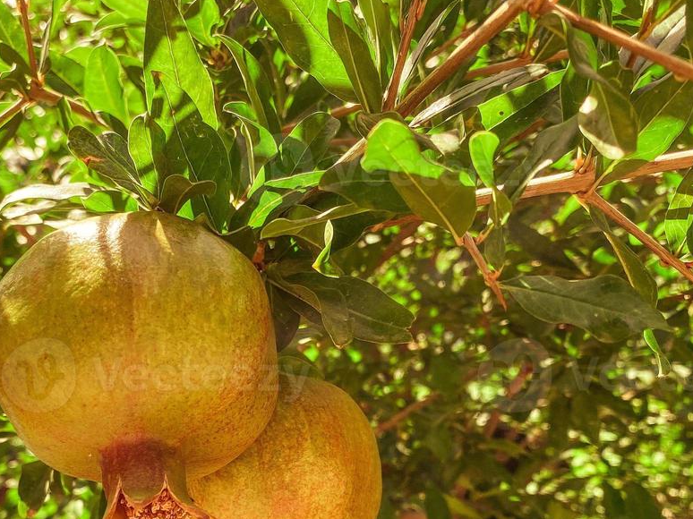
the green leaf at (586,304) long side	52 millimetres.
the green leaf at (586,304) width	15 millimetres.
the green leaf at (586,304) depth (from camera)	342 millimetres.
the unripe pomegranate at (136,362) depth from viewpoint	287 millimetres.
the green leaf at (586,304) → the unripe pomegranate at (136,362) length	145 millimetres.
